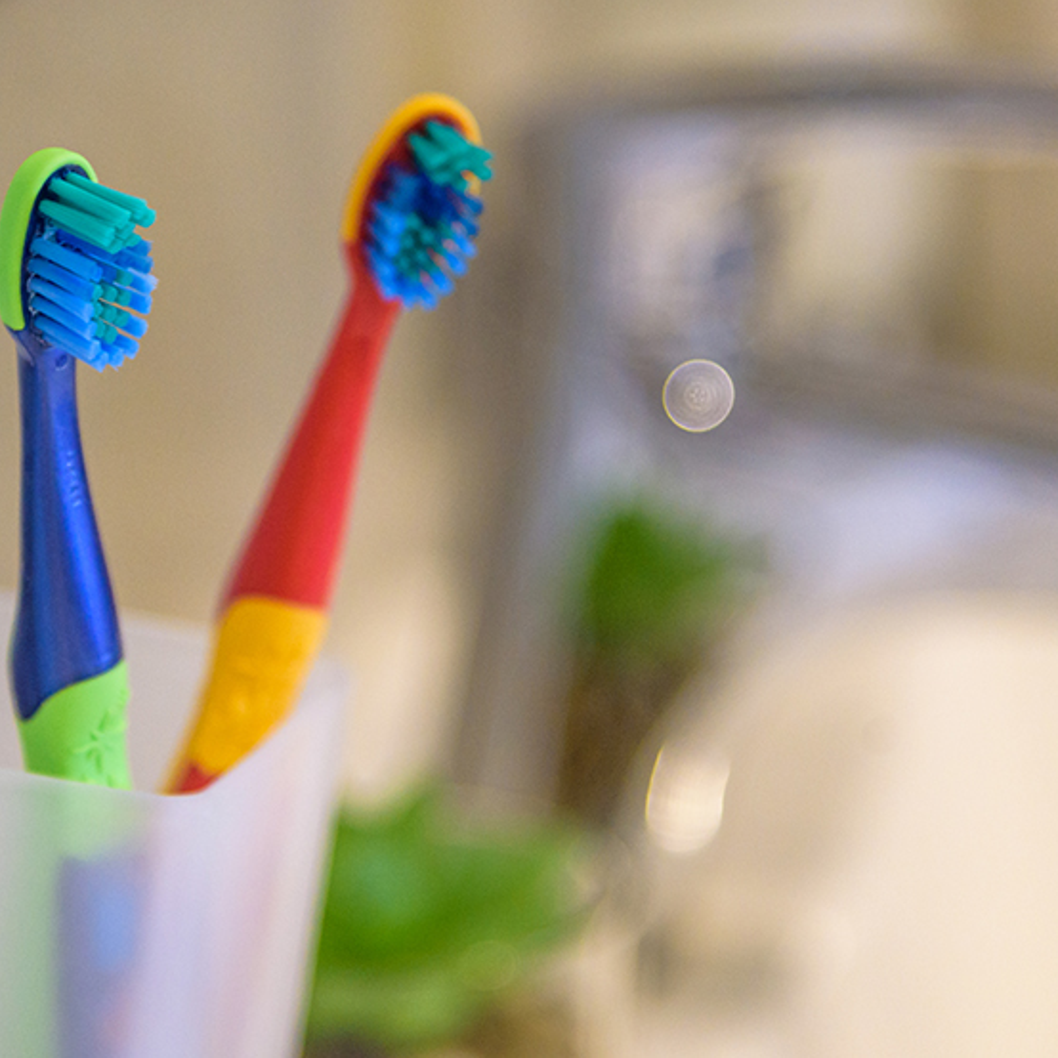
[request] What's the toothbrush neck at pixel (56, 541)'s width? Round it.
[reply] 1 cm.
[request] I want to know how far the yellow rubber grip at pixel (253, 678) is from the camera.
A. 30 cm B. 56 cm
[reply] A.
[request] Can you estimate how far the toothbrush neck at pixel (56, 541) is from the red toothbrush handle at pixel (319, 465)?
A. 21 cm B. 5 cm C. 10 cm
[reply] B.
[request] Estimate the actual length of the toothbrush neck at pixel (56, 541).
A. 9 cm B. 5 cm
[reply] B.
